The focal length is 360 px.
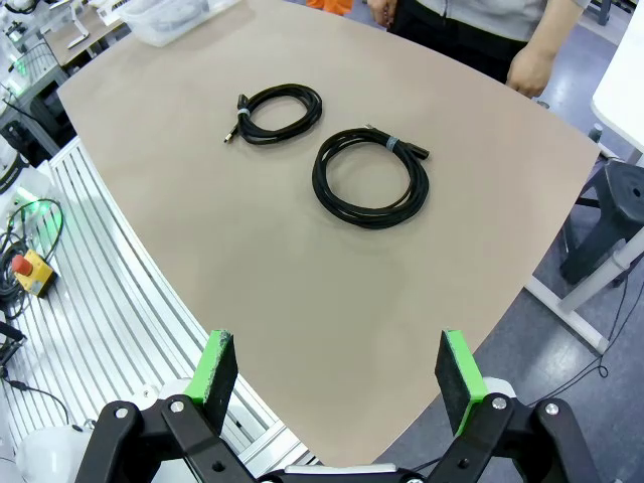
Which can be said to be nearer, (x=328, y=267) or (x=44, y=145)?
(x=328, y=267)

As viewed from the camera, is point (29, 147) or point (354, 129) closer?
point (354, 129)

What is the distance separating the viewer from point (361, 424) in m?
0.33

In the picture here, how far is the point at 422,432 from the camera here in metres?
1.09

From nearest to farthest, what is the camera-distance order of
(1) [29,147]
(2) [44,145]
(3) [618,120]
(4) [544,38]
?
(3) [618,120] < (4) [544,38] < (2) [44,145] < (1) [29,147]

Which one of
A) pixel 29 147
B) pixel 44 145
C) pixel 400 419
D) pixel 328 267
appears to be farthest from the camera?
pixel 29 147

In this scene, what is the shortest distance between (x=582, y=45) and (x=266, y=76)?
9.214 feet

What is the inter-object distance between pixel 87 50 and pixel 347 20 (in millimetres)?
1774

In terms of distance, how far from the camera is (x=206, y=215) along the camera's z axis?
1.557ft

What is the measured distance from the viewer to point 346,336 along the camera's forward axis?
37.5 centimetres

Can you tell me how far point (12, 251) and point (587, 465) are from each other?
1071 millimetres

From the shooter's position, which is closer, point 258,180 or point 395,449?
point 258,180

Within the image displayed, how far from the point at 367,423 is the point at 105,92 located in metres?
0.88

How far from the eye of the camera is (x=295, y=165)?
0.49m

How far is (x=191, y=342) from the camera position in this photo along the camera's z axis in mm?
548

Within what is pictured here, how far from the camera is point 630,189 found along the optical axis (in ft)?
2.96

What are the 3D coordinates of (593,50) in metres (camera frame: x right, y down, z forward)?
(2.086, -1.533, 1.943)

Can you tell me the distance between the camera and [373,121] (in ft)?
1.69

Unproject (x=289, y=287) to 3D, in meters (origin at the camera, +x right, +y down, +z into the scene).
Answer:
(-0.040, 0.044, 0.410)

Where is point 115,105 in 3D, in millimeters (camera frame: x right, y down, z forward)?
(-462, -316, 665)

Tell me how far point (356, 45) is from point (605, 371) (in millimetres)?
1378

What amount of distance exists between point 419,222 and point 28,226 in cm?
94.4

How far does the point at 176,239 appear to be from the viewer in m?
0.46
